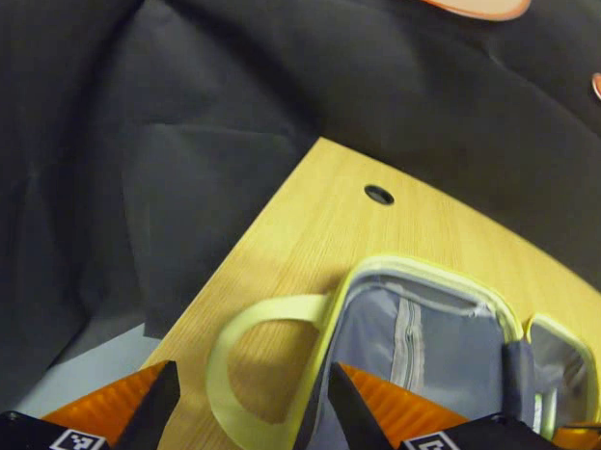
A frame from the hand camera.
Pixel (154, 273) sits 34 in from the camera.
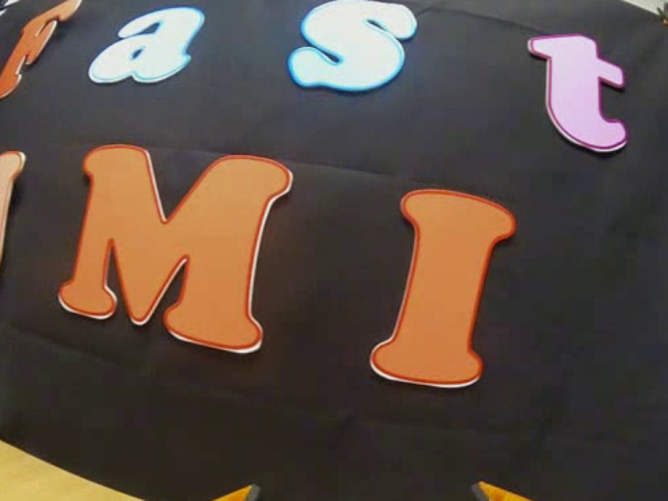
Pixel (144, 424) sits 23 in from the camera.
